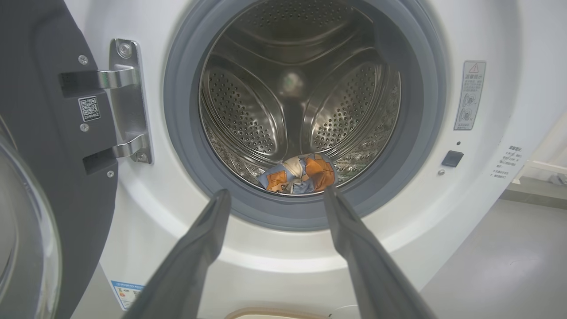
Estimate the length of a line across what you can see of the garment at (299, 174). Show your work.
Physical size: about 14.8 cm
Edge pixels: (259, 182), (335, 168)
Apparent size = sqrt((335 - 259)^2 + (182 - 168)^2) = 77 px
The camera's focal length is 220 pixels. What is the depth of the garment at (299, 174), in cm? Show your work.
Depth = focal length * physical size / apparent size = 220 * 14.8 / 77 = 42.3 cm
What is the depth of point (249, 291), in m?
0.39
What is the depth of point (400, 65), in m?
0.27
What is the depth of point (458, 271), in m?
0.74
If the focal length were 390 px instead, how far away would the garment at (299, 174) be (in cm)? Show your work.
Depth = focal length * physical size / apparent size = 390 * 14.8 / 77 = 75.0 cm
